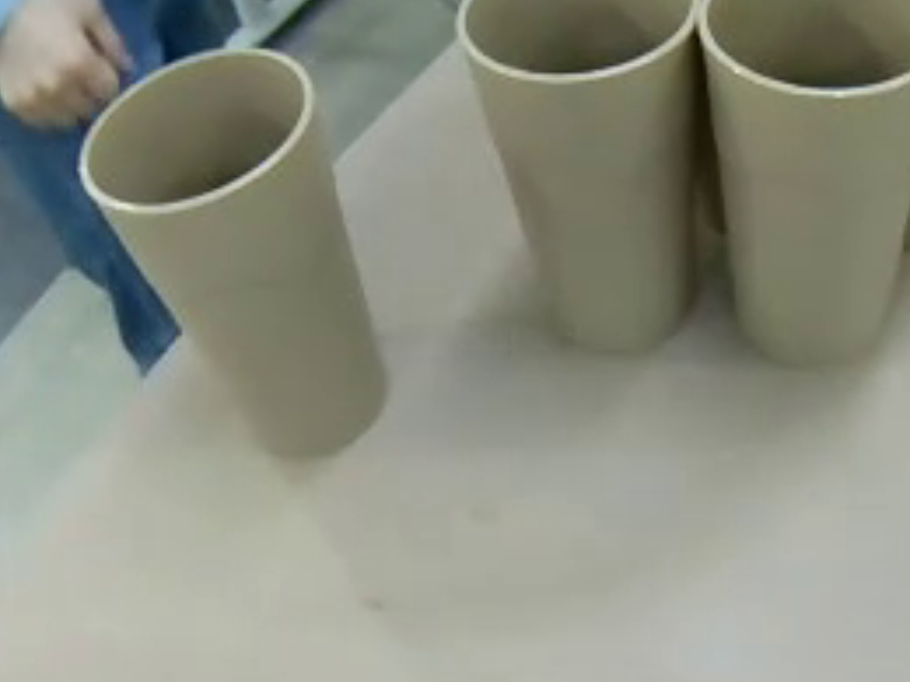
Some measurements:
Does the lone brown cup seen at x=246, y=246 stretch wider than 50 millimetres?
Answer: Yes.
